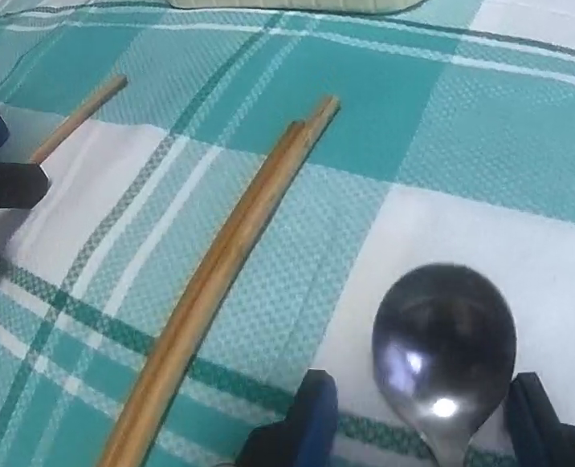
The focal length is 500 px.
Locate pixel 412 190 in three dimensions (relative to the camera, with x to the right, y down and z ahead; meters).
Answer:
(0.040, -0.014, 0.156)

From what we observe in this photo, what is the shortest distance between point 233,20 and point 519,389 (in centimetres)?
21.8

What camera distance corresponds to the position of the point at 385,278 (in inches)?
5.52

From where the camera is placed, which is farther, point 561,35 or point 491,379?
point 561,35

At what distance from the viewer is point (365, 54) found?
0.662 ft

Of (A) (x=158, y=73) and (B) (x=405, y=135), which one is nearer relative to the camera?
(B) (x=405, y=135)

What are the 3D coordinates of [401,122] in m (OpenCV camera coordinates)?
(0.041, -0.041, 0.174)

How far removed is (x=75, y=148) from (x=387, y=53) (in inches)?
5.68

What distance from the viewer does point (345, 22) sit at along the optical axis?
0.219 metres

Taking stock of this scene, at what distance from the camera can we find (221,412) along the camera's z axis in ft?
0.422

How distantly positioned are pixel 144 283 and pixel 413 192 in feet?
0.304

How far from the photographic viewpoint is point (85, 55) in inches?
10.24

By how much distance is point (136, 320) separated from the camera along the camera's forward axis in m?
0.152

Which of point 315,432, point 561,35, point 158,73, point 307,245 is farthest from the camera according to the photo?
point 158,73

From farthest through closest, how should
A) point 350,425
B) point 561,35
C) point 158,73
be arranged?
point 158,73
point 561,35
point 350,425

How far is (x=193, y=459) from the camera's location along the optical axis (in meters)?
0.123

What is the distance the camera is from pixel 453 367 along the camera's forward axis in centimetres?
10.3

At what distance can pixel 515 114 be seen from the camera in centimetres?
16.6

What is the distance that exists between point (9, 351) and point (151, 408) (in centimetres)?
7.0

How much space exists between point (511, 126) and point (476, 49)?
0.050 m

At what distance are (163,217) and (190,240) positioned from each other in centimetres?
1.7

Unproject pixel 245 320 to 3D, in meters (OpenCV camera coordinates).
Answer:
(-0.013, 0.025, 0.143)

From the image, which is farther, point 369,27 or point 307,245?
point 369,27
